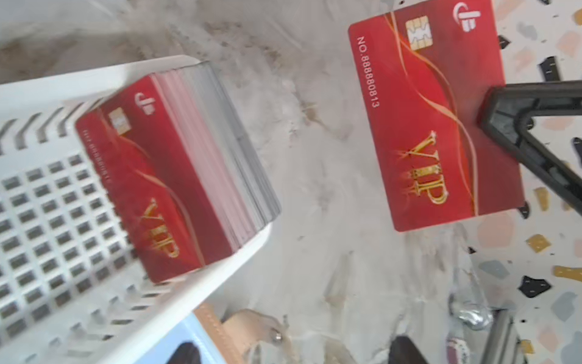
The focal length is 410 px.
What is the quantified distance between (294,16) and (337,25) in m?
0.086

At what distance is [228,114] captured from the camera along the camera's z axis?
0.687ft

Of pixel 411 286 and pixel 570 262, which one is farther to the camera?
pixel 570 262

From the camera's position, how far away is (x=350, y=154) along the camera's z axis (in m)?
0.406

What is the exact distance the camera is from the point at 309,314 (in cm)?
30.8

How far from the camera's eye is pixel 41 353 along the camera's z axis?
0.579 feet

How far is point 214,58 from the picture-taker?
29.2 centimetres

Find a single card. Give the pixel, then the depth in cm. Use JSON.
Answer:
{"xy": [425, 109], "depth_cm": 16.4}

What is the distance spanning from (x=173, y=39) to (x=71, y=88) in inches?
4.47

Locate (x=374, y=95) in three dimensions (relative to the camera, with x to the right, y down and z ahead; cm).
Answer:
(3.4, -3.4, 16.6)

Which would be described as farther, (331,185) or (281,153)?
(331,185)

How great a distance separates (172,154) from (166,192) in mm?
18

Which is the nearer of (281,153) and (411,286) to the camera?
(281,153)

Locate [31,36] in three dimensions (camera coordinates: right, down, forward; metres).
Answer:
(-0.128, -0.067, 0.197)

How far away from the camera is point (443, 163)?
0.554 feet

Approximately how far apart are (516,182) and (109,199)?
0.188 metres

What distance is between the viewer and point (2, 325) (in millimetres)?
167

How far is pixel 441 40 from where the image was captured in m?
0.155
